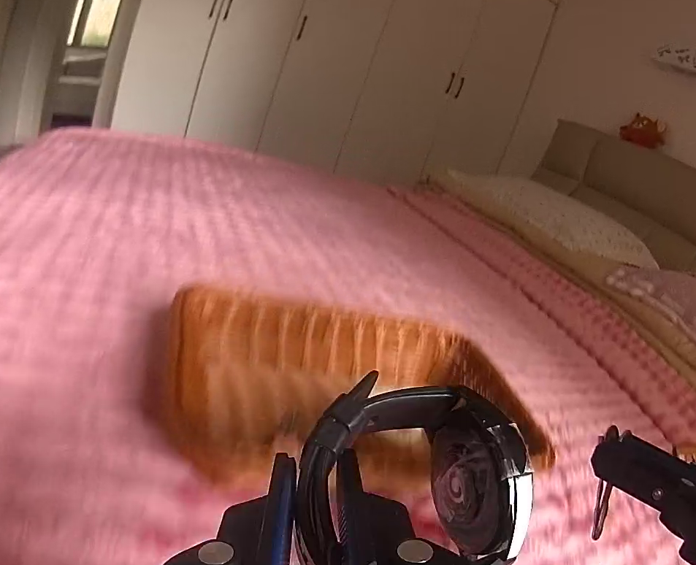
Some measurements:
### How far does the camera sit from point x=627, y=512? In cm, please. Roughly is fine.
36cm

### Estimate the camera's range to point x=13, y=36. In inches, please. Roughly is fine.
97in

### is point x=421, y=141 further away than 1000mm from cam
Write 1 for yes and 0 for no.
1

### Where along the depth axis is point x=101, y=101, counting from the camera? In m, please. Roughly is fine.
2.08m

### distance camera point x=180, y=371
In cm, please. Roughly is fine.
26cm

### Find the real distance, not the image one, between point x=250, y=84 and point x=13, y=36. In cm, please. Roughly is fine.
251cm

